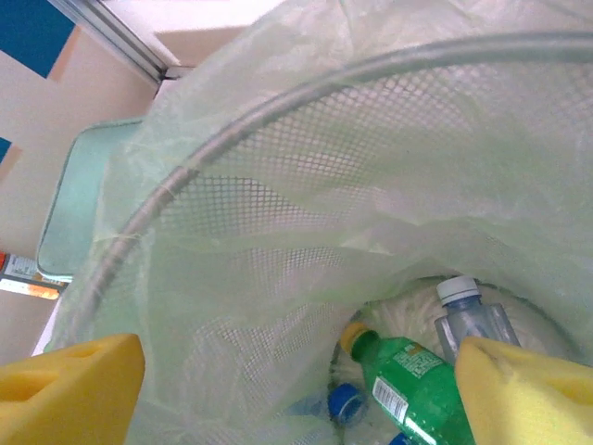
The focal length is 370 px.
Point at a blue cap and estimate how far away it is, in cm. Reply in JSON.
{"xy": [346, 402], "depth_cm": 33.4}
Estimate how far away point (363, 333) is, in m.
0.334
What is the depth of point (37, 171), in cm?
56.2
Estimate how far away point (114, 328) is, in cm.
14.2
